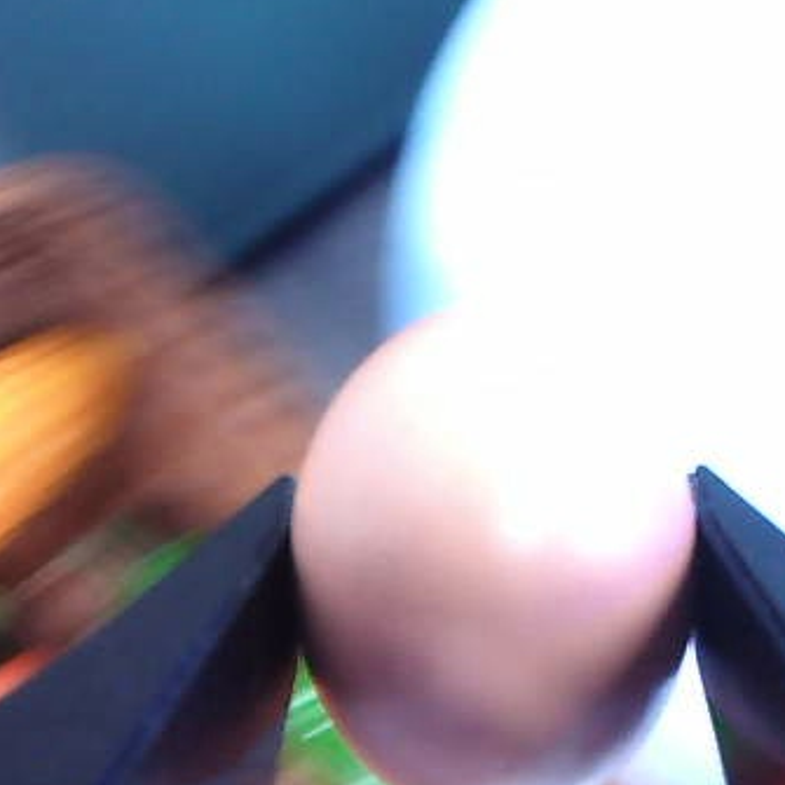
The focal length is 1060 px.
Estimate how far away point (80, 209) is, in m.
0.28
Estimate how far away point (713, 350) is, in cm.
21.2
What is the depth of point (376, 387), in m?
0.10
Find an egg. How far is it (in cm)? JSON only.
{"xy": [493, 542], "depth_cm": 8.7}
